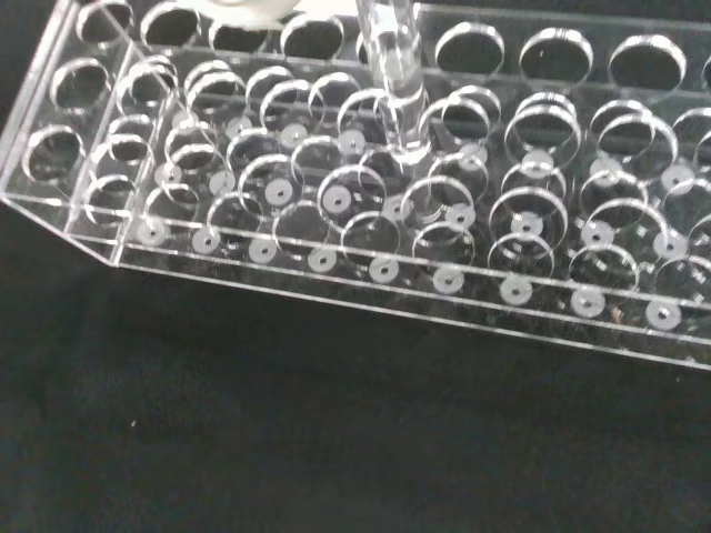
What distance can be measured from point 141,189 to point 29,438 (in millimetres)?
102

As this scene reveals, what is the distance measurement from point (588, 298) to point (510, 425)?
51mm

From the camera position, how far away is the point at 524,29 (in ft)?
0.64

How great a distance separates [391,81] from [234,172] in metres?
0.09

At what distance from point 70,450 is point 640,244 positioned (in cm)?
21.6

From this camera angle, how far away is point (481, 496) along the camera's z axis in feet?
0.72

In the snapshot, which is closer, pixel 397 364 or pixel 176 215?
pixel 397 364

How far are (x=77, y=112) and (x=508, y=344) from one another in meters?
0.17

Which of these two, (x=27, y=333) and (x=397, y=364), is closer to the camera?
(x=397, y=364)

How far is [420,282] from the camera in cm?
24.6

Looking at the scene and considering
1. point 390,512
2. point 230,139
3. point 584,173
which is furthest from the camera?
point 230,139

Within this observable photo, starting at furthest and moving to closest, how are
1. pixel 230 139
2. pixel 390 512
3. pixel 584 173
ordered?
pixel 230 139 → pixel 584 173 → pixel 390 512

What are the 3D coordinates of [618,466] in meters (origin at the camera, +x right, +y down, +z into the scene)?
(0.082, 0.063, 0.216)

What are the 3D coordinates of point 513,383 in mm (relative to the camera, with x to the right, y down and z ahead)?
(52, 39, 230)

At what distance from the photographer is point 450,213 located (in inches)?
9.91

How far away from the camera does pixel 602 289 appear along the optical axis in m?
0.23

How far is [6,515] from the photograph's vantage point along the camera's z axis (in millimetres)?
245

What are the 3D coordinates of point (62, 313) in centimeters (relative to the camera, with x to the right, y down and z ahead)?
(-11.5, 1.8, 26.7)

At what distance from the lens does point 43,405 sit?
0.26 metres

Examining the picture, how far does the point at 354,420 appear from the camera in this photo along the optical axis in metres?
0.23

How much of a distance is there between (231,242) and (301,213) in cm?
3.0

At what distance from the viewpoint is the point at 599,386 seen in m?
0.23

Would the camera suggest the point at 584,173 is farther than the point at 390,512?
Yes
